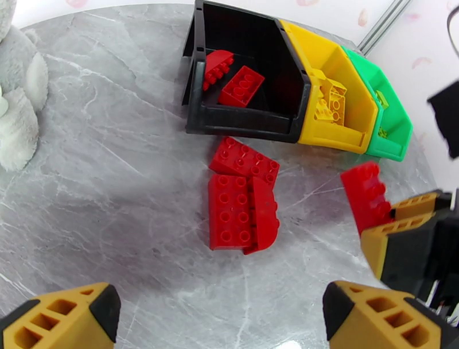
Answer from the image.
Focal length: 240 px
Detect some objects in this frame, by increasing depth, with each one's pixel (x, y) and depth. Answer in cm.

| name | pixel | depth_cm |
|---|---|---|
| yellow toy brick | [322, 113] | 25.7 |
| black plastic bin | [277, 112] | 27.1 |
| yellow plastic bin | [333, 77] | 32.7 |
| green plastic bin | [392, 134] | 33.4 |

